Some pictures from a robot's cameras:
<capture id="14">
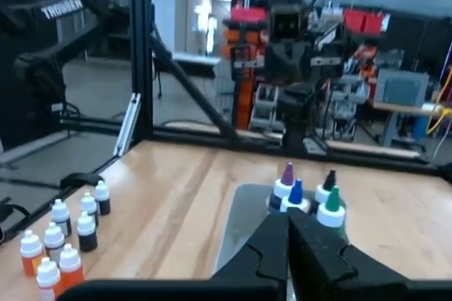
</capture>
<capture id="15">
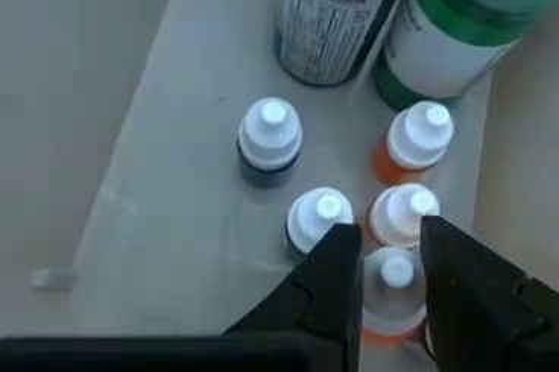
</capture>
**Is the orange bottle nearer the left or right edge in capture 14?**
left

